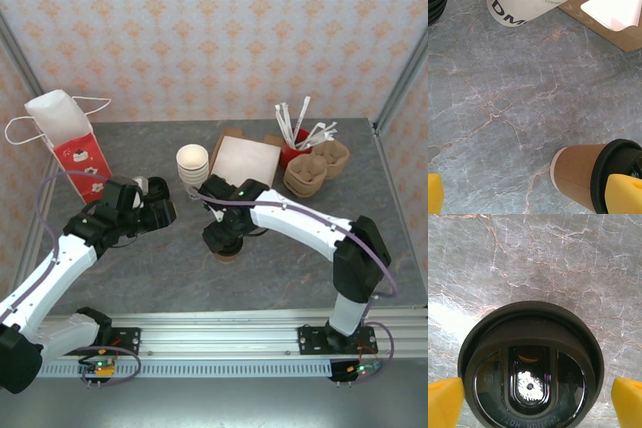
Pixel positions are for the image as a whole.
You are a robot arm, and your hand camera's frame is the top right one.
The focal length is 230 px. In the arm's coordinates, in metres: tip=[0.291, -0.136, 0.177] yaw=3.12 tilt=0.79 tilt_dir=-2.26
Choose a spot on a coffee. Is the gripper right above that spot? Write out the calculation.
Coffee: pixel (579, 176)
Going straight down, the gripper lands at: (439, 153)
Gap right in the picture: about 0.126 m
Gap up in the picture: about -0.025 m
Picture right, in the arm's axes = (cos(yaw), sin(yaw)) = (cos(3.12), sin(3.12)) = (-1.000, 0.022)
Picture up, in the arm's axes = (-sin(yaw), cos(yaw)) = (-0.022, -1.000)
Move = gap right * picture right + gap up * picture up = 0.126 * (-1.000, 0.022) + (-0.025) * (-0.022, -1.000) = (-0.125, 0.028) m
New position = tip + move = (0.291, -0.136) + (-0.125, 0.028) = (0.166, -0.108) m
Length of the move = sqrt((-0.125)^2 + 0.028^2) = 0.128 m
Lined up (within 0.02 m)? 0.128 >= 0.02, so no
